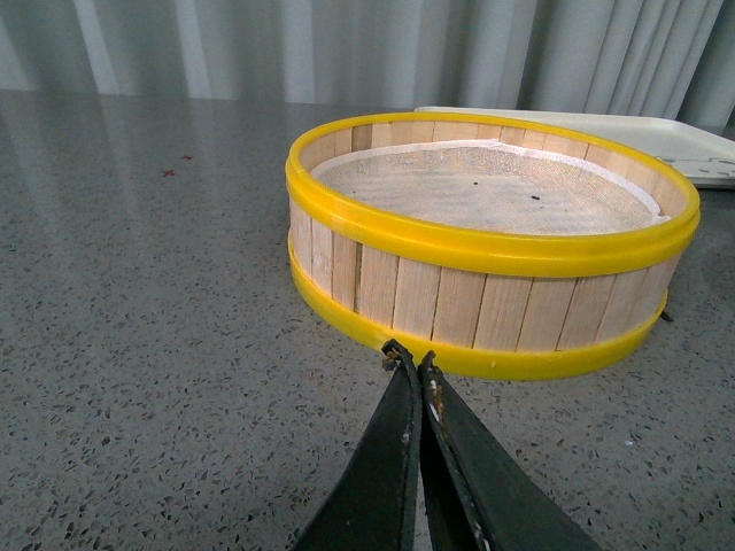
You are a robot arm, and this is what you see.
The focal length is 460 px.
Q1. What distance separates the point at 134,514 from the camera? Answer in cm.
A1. about 13.9 cm

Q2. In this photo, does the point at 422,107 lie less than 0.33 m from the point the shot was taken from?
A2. no

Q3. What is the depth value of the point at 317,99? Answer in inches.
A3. about 27.7 in

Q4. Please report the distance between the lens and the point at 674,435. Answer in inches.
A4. about 6.9 in

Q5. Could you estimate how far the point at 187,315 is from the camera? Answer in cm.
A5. about 22.7 cm

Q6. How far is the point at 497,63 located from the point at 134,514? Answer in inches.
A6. about 27.9 in

